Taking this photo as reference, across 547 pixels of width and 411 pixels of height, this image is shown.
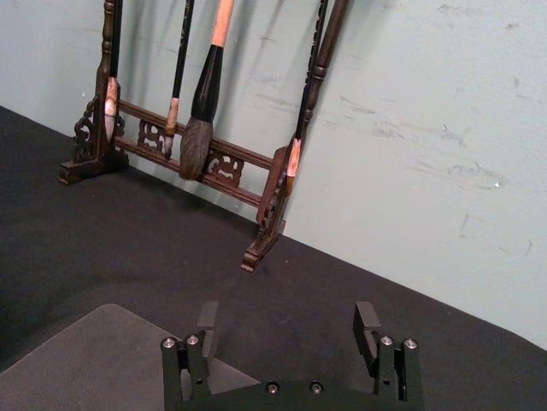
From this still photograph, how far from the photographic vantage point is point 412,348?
0.136m

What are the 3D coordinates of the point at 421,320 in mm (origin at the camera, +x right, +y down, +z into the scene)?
(153, 117, 341)

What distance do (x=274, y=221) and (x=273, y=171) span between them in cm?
5.4

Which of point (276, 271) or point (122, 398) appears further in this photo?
point (276, 271)

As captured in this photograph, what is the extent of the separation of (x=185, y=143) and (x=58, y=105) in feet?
1.036

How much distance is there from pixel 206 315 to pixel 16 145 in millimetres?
464

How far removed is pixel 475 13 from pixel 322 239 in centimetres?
26.8

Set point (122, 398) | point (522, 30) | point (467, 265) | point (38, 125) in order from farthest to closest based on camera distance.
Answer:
point (38, 125)
point (467, 265)
point (522, 30)
point (122, 398)

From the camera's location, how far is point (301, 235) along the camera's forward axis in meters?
0.422

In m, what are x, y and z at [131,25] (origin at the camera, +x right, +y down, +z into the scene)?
(-0.181, -0.232, 0.430)

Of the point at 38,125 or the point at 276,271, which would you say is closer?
the point at 276,271

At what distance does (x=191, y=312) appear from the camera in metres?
0.277

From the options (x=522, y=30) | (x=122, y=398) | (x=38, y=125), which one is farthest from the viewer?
(x=38, y=125)

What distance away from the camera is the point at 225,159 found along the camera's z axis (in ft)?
1.251

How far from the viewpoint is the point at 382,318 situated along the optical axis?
33.0cm

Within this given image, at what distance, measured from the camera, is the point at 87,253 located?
1.015ft

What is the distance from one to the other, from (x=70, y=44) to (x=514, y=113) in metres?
0.564

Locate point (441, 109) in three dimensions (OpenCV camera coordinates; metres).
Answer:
(0.165, -0.094, 0.324)

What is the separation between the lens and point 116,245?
0.329 m

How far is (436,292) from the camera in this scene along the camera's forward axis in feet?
1.238

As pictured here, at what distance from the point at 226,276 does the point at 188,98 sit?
0.236 m

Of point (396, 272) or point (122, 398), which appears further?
point (396, 272)

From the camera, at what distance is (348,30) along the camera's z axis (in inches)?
13.21
